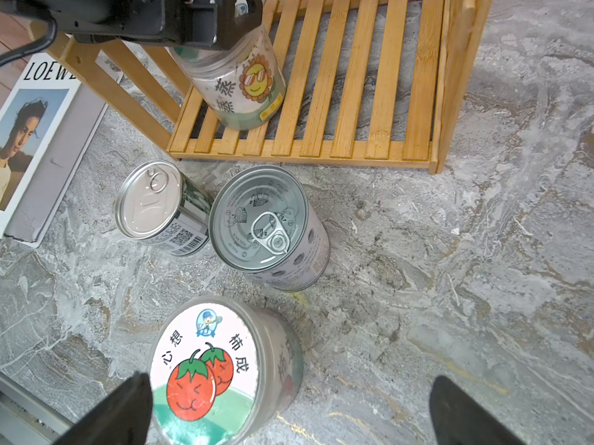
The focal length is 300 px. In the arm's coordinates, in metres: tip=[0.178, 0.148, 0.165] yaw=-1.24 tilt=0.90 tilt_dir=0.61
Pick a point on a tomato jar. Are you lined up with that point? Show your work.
Tomato jar: pixel (228, 355)
Going straight down, the gripper lands at: (356, 368)
Gap right in the image ≈ -0.064 m
Gap up in the image ≈ 0.008 m
Image right, in the arm's axes = (cos(yaw), sin(yaw)) = (cos(-1.24), sin(-1.24)) = (0.325, -0.946)
Image up, in the arm's axes = (-sin(yaw), cos(yaw)) = (0.946, 0.325)
Move = gap right × image right + gap up × image up = -0.064 × (0.325, -0.946) + 0.008 × (0.946, 0.325) = (-0.013, 0.063) m
Target = tip + move = (0.178, 0.148) + (-0.013, 0.063) = (0.165, 0.211) m
Distance to move = √((-0.013)² + 0.063²) = 0.064 m
Lined up (within 0.02 m)? 0.064 ≥ 0.02, so no
